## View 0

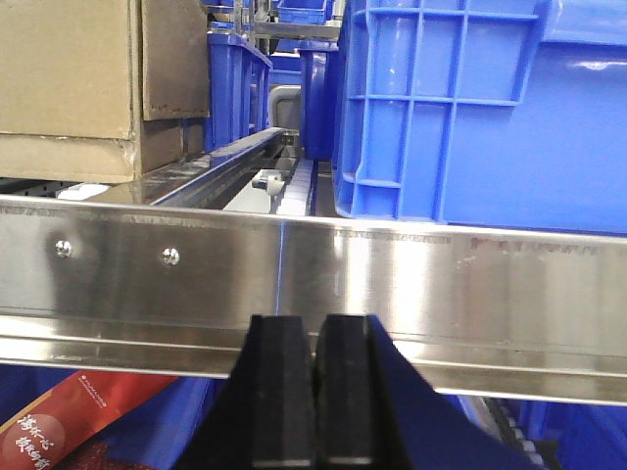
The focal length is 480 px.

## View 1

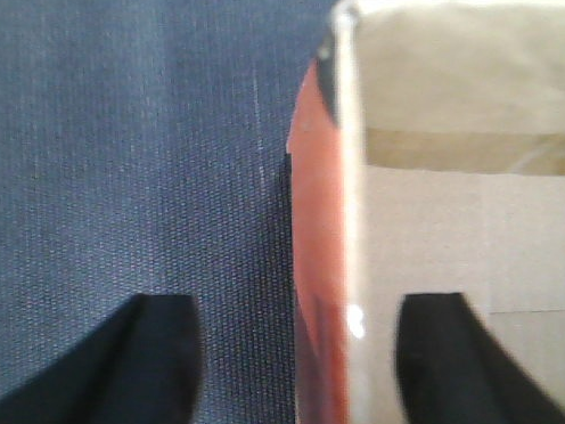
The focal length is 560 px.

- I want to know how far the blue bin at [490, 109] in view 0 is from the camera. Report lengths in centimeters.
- 29.0cm
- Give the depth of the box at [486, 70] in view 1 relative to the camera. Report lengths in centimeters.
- 12.8cm
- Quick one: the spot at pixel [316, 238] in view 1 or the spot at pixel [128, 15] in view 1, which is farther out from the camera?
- the spot at pixel [128, 15] in view 1
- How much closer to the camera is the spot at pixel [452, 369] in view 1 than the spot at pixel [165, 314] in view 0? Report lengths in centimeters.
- 18.1cm
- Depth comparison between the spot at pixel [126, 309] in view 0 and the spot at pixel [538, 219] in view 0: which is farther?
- the spot at pixel [538, 219] in view 0
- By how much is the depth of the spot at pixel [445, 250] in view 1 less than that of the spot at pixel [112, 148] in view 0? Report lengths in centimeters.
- 17.3cm
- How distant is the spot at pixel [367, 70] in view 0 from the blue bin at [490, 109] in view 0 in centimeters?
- 7.7cm
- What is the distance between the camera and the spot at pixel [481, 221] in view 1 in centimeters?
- 24.4cm
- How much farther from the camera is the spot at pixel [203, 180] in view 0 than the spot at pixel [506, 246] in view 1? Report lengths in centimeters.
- 15.3cm
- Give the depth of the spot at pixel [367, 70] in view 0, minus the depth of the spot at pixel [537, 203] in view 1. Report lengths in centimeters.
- 4.3cm
